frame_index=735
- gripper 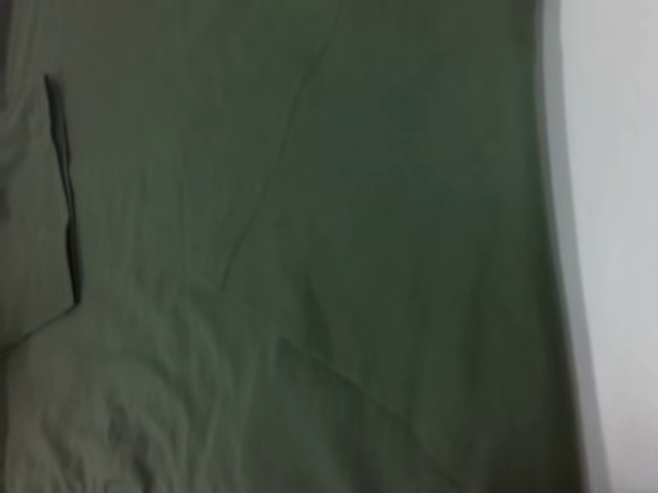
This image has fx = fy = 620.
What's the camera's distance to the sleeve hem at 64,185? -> 0.434 meters
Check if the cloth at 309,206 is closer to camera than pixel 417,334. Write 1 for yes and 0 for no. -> 0
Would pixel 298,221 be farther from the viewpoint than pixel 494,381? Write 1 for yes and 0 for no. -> 1
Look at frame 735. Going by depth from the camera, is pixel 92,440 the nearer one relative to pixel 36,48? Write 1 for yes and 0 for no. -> 1
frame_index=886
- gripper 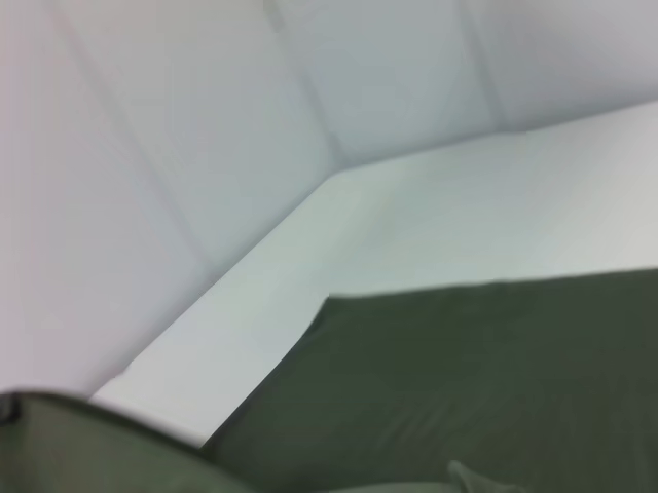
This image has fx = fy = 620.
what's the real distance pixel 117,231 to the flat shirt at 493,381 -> 0.666 meters
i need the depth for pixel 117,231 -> 0.974 meters
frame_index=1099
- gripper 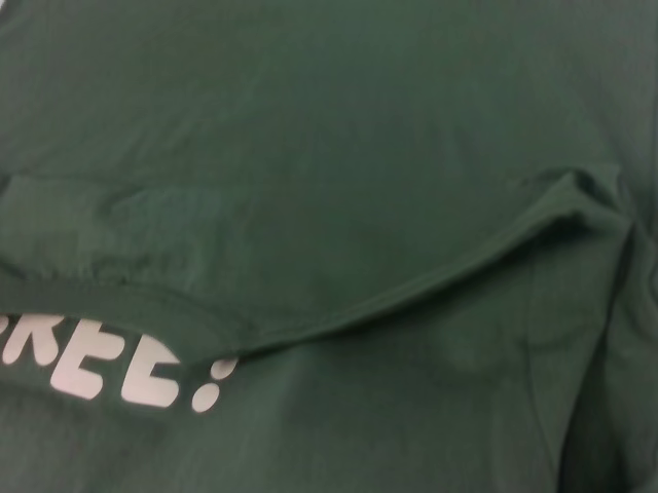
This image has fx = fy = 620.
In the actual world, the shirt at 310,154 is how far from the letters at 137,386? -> 0.147 meters
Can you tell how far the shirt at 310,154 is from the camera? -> 0.339 meters
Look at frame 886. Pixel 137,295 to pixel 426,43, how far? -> 0.624 meters
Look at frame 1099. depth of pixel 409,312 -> 0.266 meters
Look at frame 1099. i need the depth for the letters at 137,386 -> 0.284 meters
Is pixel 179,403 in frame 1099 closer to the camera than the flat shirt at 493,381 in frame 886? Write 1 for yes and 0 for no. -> 1
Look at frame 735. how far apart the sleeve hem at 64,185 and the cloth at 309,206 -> 0.237 meters
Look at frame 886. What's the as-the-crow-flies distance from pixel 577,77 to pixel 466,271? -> 0.409 meters
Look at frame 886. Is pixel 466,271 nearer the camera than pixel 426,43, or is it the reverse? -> pixel 466,271
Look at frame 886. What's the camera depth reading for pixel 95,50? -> 0.942 meters
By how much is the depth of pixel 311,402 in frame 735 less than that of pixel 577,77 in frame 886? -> 0.665 meters
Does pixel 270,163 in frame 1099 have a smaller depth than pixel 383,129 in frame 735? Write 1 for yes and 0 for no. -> 0
